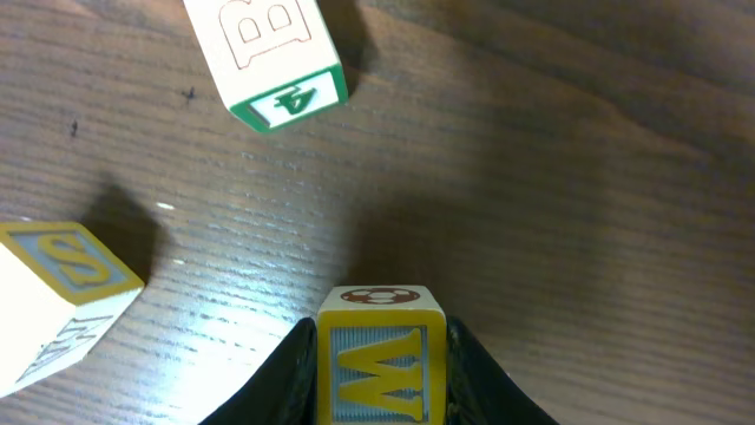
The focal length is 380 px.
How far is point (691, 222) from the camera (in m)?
0.117
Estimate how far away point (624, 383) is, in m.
0.116
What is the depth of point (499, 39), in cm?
11.9
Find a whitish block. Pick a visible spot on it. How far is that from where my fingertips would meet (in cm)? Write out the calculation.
Where the fingertips would meet: pixel (373, 351), depth ≈ 9.5 cm
Whitish block: pixel (69, 287), depth ≈ 9.2 cm
Ahead = object depth - fingertip depth = 9.2 - 9.5 = -0.3 cm
Right of the fingertips ≈ -7.4 cm
Down from the fingertips ≈ -1.6 cm
Total distance = sqrt(ahead^2 + right^2 + down^2) = sqrt((-0.3)^2 + (-7.4)^2 + (-1.6)^2) = 7.6 cm
